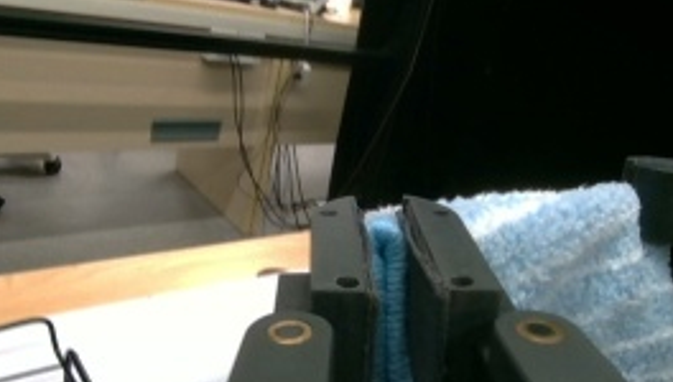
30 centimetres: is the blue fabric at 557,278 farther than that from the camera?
No.
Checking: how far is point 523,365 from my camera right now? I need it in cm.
6.3 centimetres.
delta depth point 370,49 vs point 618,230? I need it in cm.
132.1 centimetres.
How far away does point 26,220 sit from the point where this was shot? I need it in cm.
164.8 centimetres.
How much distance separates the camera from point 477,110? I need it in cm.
157.0 centimetres.
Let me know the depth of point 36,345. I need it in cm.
38.5 centimetres.
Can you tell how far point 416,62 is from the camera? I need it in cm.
149.9 centimetres.
